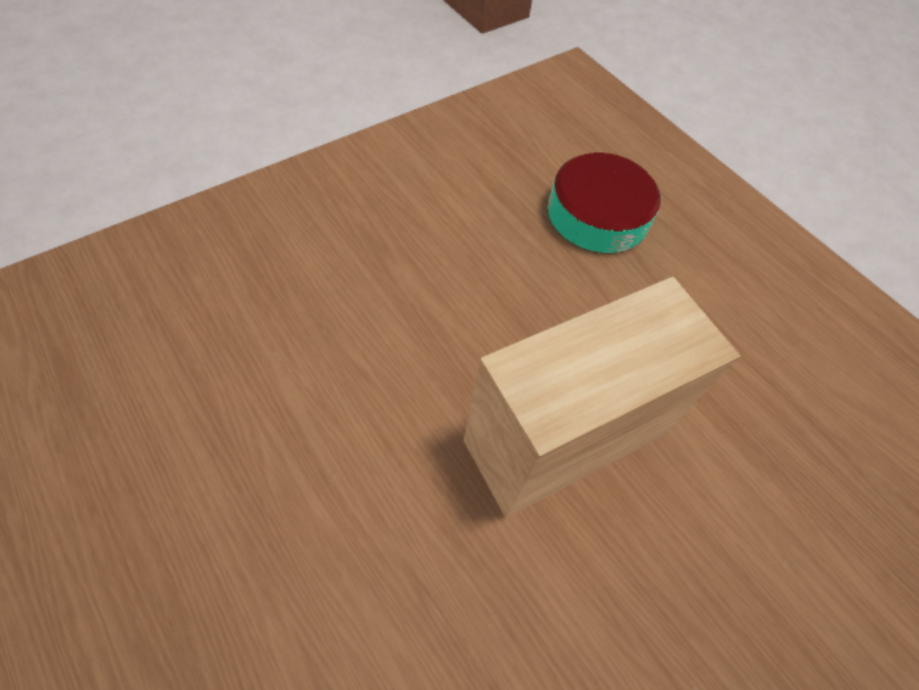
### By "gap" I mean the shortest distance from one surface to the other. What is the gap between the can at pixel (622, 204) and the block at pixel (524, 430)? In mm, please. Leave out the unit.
103

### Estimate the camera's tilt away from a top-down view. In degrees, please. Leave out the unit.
31

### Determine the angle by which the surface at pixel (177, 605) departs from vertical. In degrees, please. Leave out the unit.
90

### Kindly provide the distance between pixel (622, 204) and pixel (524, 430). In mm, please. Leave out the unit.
252

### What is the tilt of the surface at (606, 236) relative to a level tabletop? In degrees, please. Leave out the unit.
89

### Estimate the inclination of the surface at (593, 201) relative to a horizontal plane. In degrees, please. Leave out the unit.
0

